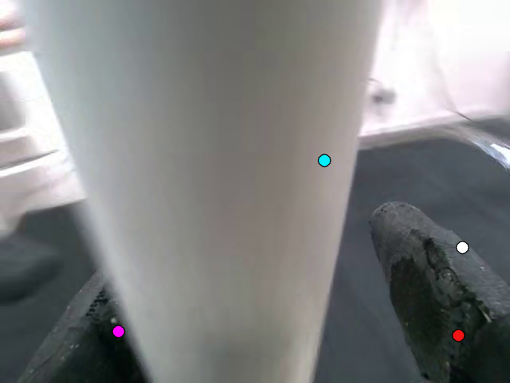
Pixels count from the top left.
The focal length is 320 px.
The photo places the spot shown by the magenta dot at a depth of 6.4 cm.
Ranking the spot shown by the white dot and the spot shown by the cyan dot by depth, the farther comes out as the spot shown by the white dot.
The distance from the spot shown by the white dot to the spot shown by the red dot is 1.7 cm.
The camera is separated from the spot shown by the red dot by 5.9 cm.
